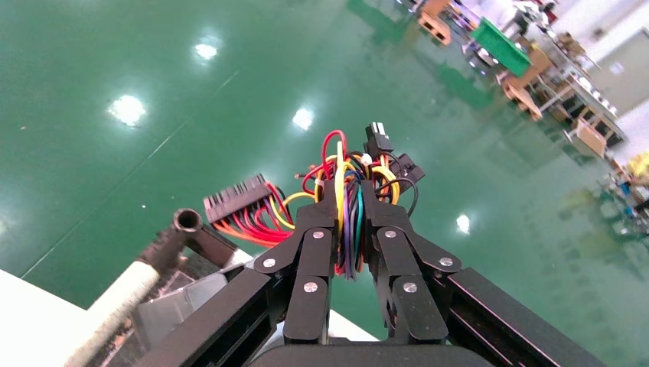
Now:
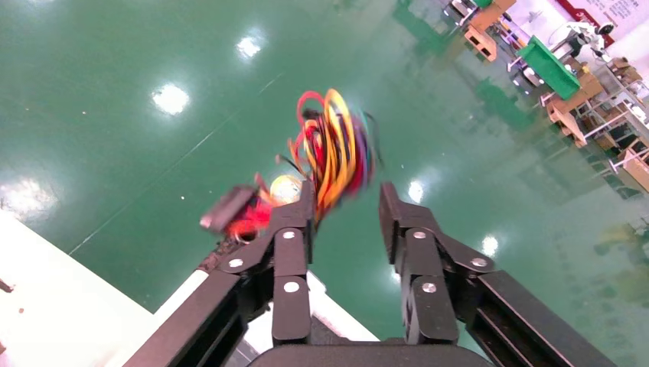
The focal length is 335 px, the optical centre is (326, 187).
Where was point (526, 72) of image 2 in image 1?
[481, 53]
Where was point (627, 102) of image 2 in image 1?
[574, 74]
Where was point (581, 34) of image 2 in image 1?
[526, 13]
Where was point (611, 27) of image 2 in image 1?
[553, 5]
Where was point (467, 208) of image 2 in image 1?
[436, 189]
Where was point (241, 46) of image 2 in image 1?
[194, 47]
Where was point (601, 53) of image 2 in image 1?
[546, 30]
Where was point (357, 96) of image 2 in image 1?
[317, 90]
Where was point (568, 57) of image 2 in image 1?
[517, 36]
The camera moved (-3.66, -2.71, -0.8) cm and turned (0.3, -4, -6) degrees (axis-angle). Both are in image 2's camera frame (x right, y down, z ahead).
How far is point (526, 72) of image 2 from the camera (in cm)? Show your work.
In image 1: (481, 53)
Lens distortion: small
Without the rotation = (481, 53) rotated by (-0.3, 4, 6) degrees = (524, 69)
Parallax in y = 69 - 72 = -3 px, too small to triangulate
Depth ≈ 375.3 cm
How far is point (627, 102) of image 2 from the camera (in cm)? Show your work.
In image 1: (574, 74)
Lens distortion: small
Without the rotation = (574, 74) rotated by (-0.3, 4, 6) degrees = (623, 99)
Parallax in x = 623 - 627 = -4 px, too small to triangulate
Depth ≈ 373.5 cm
